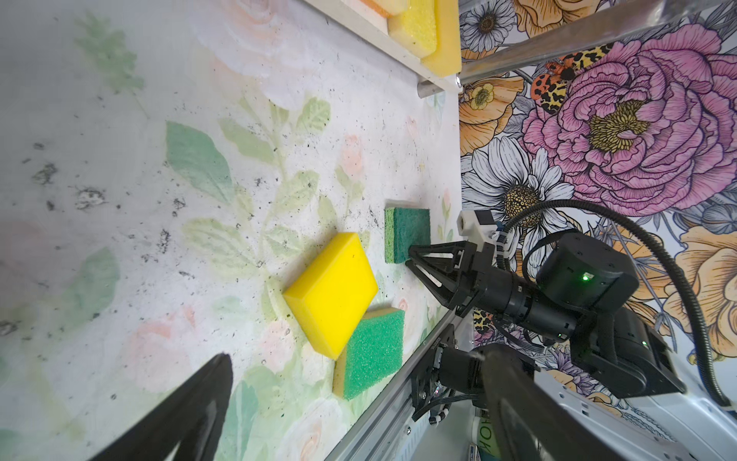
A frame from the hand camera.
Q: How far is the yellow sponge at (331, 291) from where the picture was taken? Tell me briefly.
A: Seen from the camera, the yellow sponge at (331, 291) lies at a depth of 221 mm.
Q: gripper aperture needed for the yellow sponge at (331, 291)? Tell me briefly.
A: The yellow sponge at (331, 291) is roughly 86 mm across.
